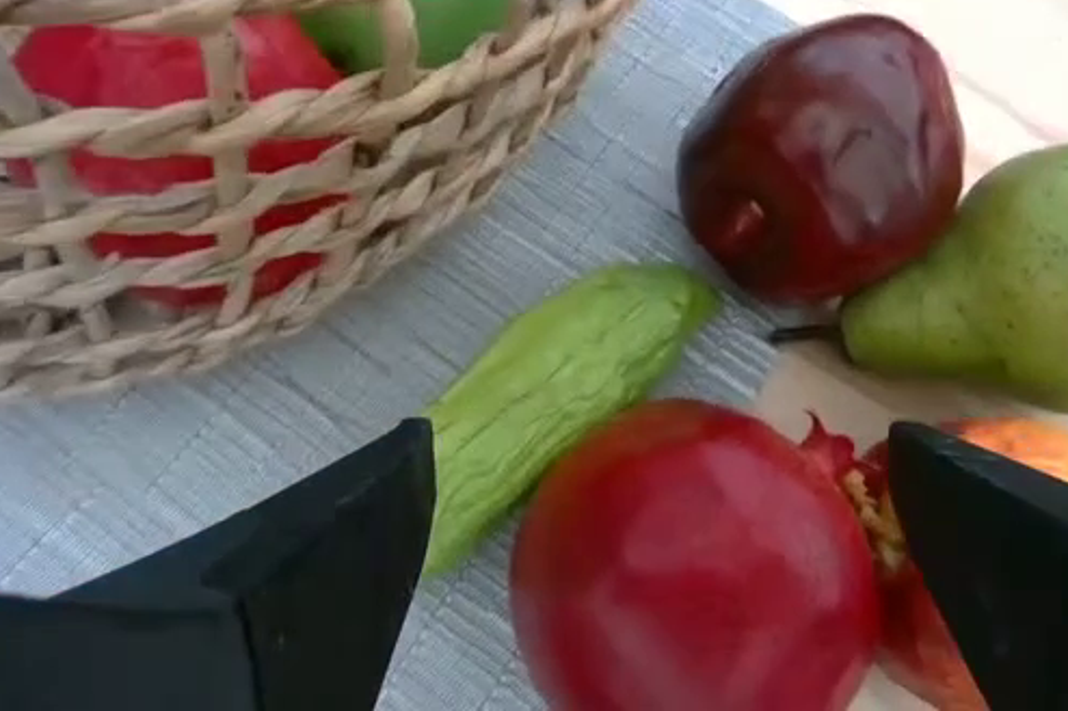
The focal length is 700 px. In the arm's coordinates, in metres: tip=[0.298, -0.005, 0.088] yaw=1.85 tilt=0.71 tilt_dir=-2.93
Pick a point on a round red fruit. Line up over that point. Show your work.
Round red fruit: at (699, 569)
Where the gripper would land: (647, 480)
Offset right in the picture ≈ 0.010 m
Offset up in the picture ≈ -0.017 m
Picture right, in the arm's axes = (cos(yaw), sin(yaw)) = (cos(1.85), sin(1.85)) = (-0.276, 0.961)
Picture up, in the arm's axes = (-sin(yaw), cos(yaw)) = (-0.961, -0.276)
Move = offset right · picture right + offset up · picture up = 0.010 · (-0.276, 0.961) + (-0.017) · (-0.961, -0.276) = (0.014, 0.014) m
Target = tip + move = (0.298, -0.005) + (0.014, 0.014) = (0.312, 0.009) m
Distance to move = √(0.014² + 0.014²) = 0.01980 m
Lined up before moving (within 0.02 m)? 0.01980 < 0.02, so yes
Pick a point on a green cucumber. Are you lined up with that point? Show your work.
Green cucumber: at (550, 390)
Where the gripper would land: (647, 480)
Offset right in the picture ≈ -0.021 m
Offset up in the picture ≈ 0.026 m
Picture right, in the arm's axes = (cos(yaw), sin(yaw)) = (cos(1.85), sin(1.85)) = (-0.276, 0.961)
Picture up, in the arm's axes = (-sin(yaw), cos(yaw)) = (-0.961, -0.276)
Move = offset right · picture right + offset up · picture up = -0.021 · (-0.276, 0.961) + 0.026 · (-0.961, -0.276) = (-0.019, -0.027) m
Target = tip + move = (0.298, -0.005) + (-0.019, -0.027) = (0.279, -0.032) m
Distance to move = √((-0.019)² + (-0.027)²) = 0.033 m
Lined up (within 0.02 m)? 0.033 ≥ 0.02, so no
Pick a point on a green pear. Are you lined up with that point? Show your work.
Green pear: at (1045, 282)
Where the gripper would land: (647, 480)
Offset right in the picture ≈ 0.103 m
Offset up in the picture ≈ 0.052 m
Picture right, in the arm's axes = (cos(yaw), sin(yaw)) = (cos(1.85), sin(1.85)) = (-0.276, 0.961)
Picture up, in the arm's axes = (-sin(yaw), cos(yaw)) = (-0.961, -0.276)
Move = offset right · picture right + offset up · picture up = 0.103 · (-0.276, 0.961) + 0.052 · (-0.961, -0.276) = (-0.078, 0.085) m
Target = tip + move = (0.298, -0.005) + (-0.078, 0.085) = (0.220, 0.080) m
Distance to move = √((-0.078)² + 0.085²) = 0.115 m
Lined up (within 0.02 m)? 0.115 ≥ 0.02, so no
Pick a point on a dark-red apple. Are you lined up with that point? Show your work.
Dark-red apple: at (826, 150)
Where the gripper would land: (647, 480)
Offset right in the picture ≈ 0.048 m
Offset up in the picture ≈ 0.083 m
Picture right, in the arm's axes = (cos(yaw), sin(yaw)) = (cos(1.85), sin(1.85)) = (-0.276, 0.961)
Picture up, in the arm's axes = (-sin(yaw), cos(yaw)) = (-0.961, -0.276)
Move = offset right · picture right + offset up · picture up = 0.048 · (-0.276, 0.961) + 0.083 · (-0.961, -0.276) = (-0.093, 0.023) m
Target = tip + move = (0.298, -0.005) + (-0.093, 0.023) = (0.205, 0.018) m
Distance to move = √((-0.093)² + 0.023²) = 0.096 m
Lined up (within 0.02 m)? 0.096 ≥ 0.02, so no
